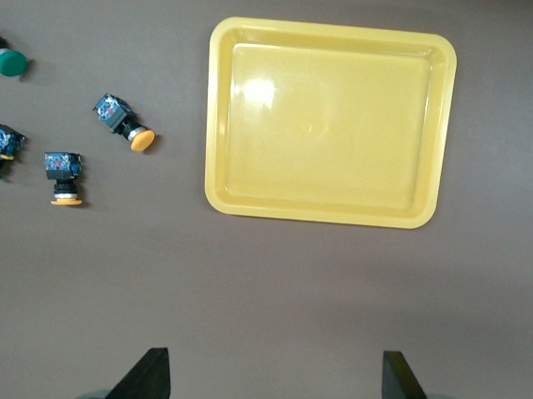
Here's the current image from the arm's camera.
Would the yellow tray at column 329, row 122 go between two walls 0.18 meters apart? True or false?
False.
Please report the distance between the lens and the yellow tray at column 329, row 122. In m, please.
The depth is 0.528 meters.
